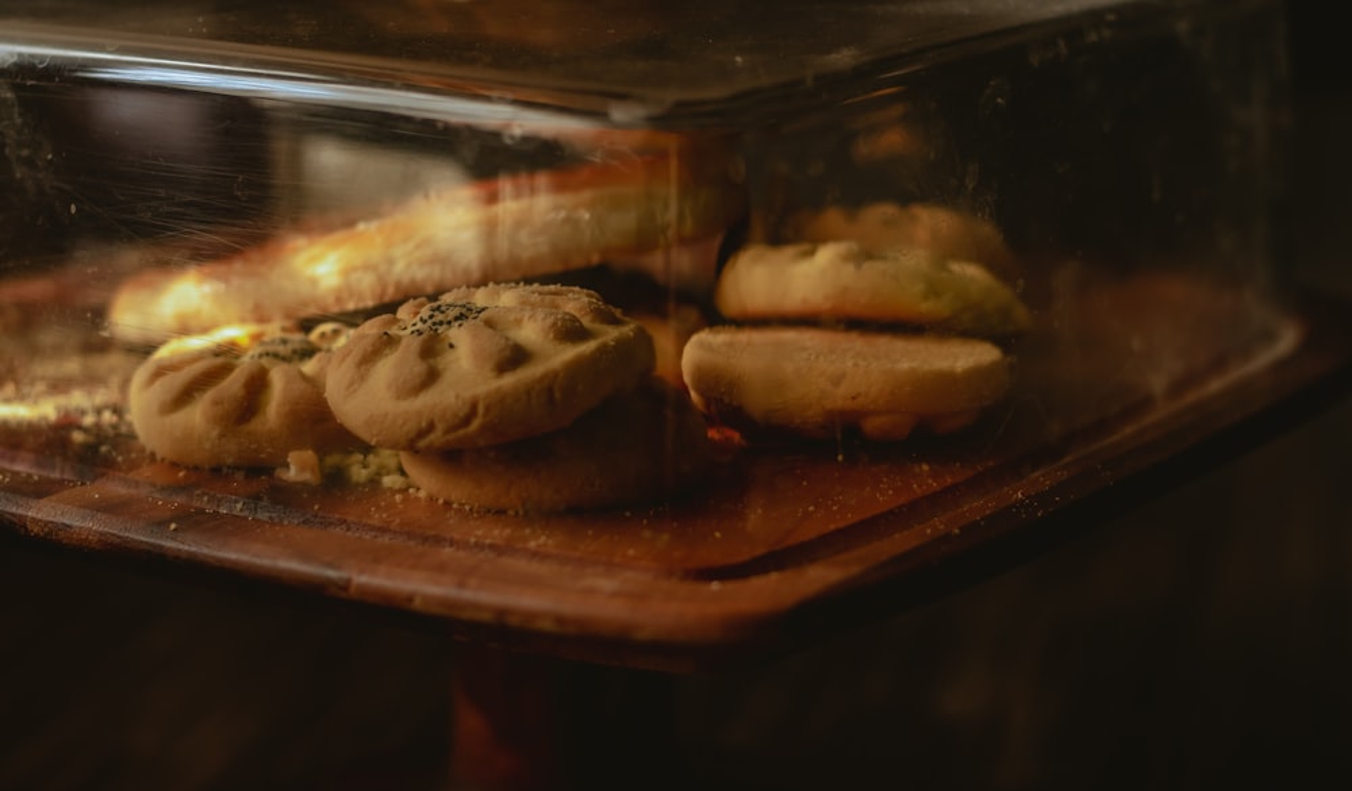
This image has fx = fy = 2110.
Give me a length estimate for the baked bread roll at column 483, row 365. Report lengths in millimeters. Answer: 78 mm
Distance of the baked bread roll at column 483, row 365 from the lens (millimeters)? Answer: 496 mm
